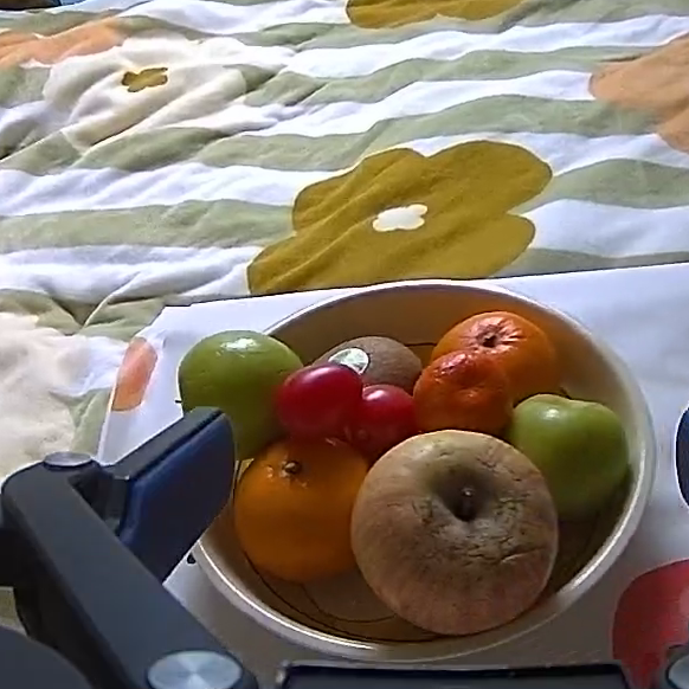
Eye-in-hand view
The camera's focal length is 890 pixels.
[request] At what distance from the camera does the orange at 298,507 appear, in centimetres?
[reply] 31.1 cm
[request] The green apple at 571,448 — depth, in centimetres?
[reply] 32.6 cm
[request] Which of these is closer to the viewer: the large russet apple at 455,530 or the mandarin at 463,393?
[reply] The large russet apple
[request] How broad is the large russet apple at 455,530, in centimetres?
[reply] 7.0 cm
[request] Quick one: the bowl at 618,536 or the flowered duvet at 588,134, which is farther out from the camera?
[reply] The flowered duvet
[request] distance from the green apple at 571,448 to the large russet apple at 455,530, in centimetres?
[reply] 6.9 cm
